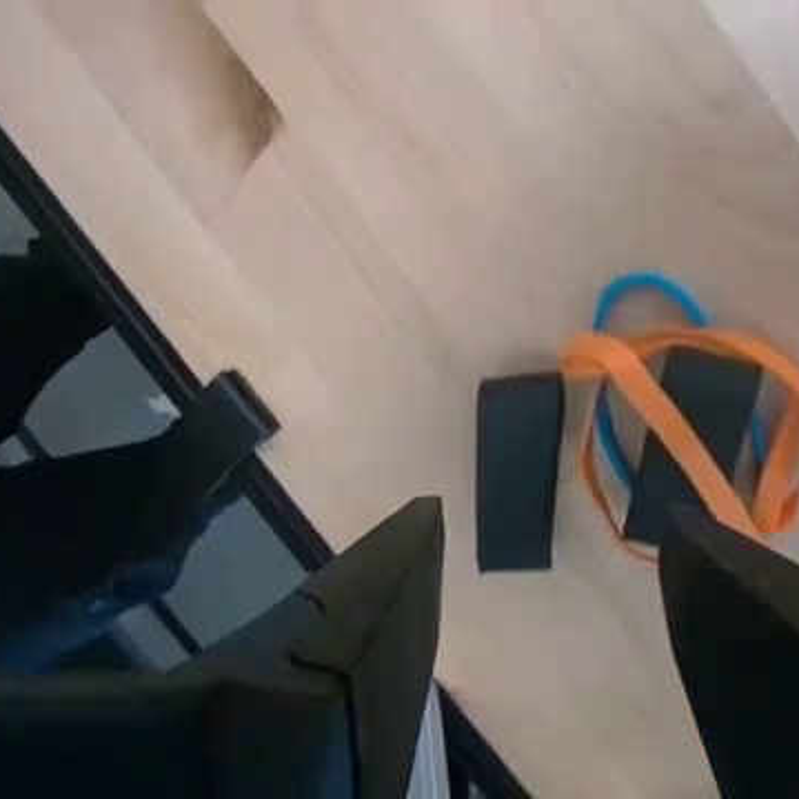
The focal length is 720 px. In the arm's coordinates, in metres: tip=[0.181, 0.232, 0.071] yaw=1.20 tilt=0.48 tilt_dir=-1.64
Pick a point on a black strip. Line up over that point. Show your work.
Black strip: at (78, 256)
Going straight down, the gripper lands at: (639, 405)
Gap right in the image ~ -0.200 m
Gap up in the image ~ -0.003 m
Image right, in the arm's axes = (cos(yaw), sin(yaw)) = (cos(1.20), sin(1.20)) = (0.362, 0.932)
Image up, in the arm's axes = (-sin(yaw), cos(yaw)) = (-0.932, 0.362)
Move = gap right * image right + gap up * image up = -0.200 * (0.362, 0.932) + (-0.003) * (-0.932, 0.362) = (-0.070, -0.187) m
Target = tip + move = (0.181, 0.232) + (-0.070, -0.187) = (0.111, 0.045) m
Distance to move = sqrt((-0.070)**2 + (-0.187)**2) = 0.200 m
Lined up before the move (within 0.02 m)? 0.200 >= 0.02, so no
